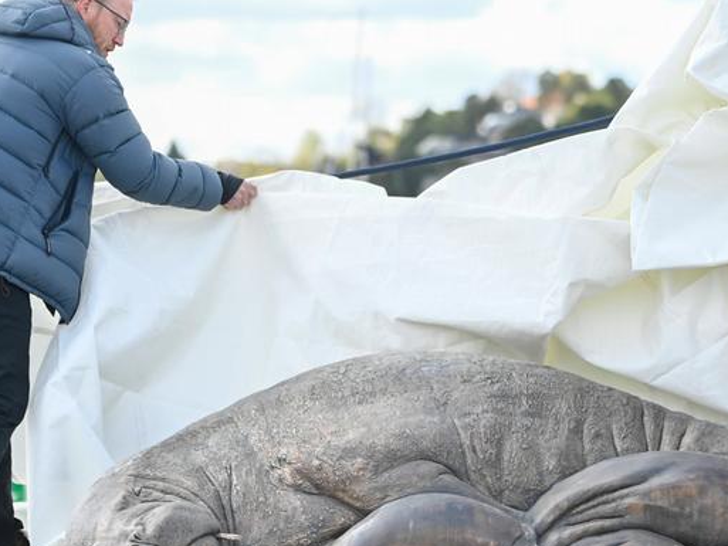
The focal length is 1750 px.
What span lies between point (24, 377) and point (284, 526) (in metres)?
0.97

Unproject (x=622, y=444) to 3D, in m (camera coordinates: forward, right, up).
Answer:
(4.93, 0.73, -0.49)

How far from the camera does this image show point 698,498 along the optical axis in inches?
180

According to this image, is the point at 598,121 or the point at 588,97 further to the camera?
the point at 588,97

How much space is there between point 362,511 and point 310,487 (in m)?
0.16

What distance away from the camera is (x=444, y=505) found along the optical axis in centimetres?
452

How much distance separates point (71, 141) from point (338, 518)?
55.9 inches

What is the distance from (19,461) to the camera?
19.0 feet

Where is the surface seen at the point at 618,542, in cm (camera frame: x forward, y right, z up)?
(453, 66, -70)

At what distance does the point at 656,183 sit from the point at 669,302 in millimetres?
369

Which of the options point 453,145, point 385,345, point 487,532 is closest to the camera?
point 487,532

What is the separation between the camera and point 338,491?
4.73 metres

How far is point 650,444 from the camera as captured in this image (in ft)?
16.2

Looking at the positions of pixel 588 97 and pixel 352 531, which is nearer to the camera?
pixel 352 531

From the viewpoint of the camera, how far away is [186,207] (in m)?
5.48

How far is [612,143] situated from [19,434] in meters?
2.14

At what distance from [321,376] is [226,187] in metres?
0.81

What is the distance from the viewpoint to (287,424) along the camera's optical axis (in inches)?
193

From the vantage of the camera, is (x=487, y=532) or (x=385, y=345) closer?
(x=487, y=532)

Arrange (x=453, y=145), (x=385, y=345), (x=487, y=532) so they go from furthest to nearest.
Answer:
(x=453, y=145) > (x=385, y=345) > (x=487, y=532)

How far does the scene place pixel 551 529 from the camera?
462cm

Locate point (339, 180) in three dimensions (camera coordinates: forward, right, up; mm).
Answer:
(5806, -80, 306)

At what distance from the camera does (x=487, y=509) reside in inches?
179
